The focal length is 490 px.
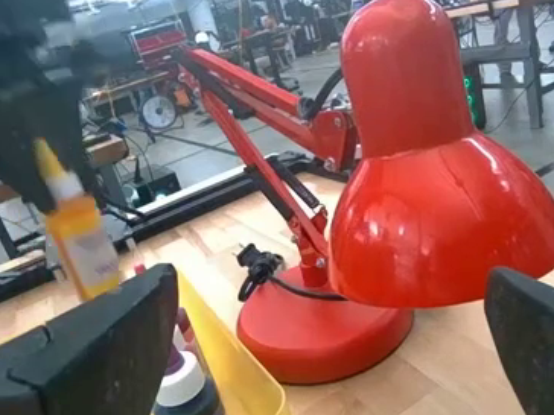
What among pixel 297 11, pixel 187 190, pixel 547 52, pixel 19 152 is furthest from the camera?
pixel 297 11

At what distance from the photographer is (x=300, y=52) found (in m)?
4.090

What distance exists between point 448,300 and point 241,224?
20.77 inches

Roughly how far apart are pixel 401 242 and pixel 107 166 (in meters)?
0.952

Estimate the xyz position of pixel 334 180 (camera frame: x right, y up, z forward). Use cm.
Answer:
(9.2, 4.4, 79.4)

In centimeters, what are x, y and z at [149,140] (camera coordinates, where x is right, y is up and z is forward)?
(-105.2, 55.4, 413.0)

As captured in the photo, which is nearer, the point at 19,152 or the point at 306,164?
the point at 19,152

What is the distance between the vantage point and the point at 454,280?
0.679 feet

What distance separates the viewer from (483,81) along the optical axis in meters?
3.826

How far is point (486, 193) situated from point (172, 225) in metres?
0.627

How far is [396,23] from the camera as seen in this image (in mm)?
221

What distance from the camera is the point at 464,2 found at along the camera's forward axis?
2975 millimetres

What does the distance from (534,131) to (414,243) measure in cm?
328.8

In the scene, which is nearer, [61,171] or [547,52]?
[61,171]

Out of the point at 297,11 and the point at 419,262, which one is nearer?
the point at 419,262

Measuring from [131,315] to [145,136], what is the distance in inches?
165.36

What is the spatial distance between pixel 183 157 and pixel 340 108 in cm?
338.3

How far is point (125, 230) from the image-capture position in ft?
2.467

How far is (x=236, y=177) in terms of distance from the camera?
2.767 ft

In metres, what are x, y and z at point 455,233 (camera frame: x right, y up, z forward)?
(0.077, -0.011, 0.210)

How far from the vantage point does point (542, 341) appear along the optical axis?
0.085 meters

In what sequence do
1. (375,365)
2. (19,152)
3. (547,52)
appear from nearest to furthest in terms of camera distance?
(19,152), (375,365), (547,52)

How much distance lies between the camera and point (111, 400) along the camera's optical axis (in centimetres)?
7.5
